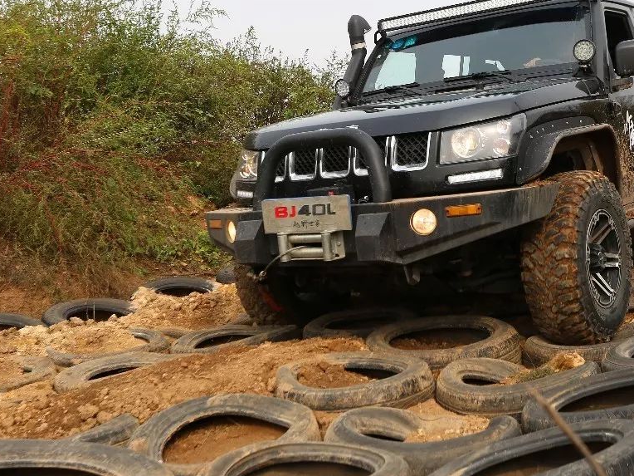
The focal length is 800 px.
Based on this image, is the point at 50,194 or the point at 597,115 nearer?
the point at 597,115

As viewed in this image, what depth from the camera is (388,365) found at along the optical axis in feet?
12.9

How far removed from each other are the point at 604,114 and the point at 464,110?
1.35 metres

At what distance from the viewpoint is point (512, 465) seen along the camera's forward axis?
263 centimetres

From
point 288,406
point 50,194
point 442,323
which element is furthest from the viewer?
point 50,194

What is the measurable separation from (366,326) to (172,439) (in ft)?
6.03

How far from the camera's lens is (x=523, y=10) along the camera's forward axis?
5.04 metres

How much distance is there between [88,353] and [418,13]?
3.14 meters

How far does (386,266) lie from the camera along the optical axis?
408cm

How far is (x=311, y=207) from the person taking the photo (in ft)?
12.9

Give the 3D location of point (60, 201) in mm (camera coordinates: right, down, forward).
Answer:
(-2278, -334, 7361)

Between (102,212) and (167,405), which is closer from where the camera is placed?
(167,405)

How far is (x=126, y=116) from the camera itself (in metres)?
8.26

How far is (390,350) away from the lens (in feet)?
13.5

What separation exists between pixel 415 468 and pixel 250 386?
1233 mm

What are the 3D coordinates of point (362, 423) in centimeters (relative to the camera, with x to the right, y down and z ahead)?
(19, 76, 331)

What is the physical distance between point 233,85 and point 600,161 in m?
6.79

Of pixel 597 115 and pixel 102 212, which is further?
pixel 102 212

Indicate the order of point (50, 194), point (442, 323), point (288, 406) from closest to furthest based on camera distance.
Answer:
point (288, 406), point (442, 323), point (50, 194)

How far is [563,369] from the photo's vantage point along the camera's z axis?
3732 mm

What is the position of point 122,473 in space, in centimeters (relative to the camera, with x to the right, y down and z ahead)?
(-64, 77, 275)

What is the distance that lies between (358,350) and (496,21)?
7.82 feet

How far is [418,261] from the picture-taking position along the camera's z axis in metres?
4.02
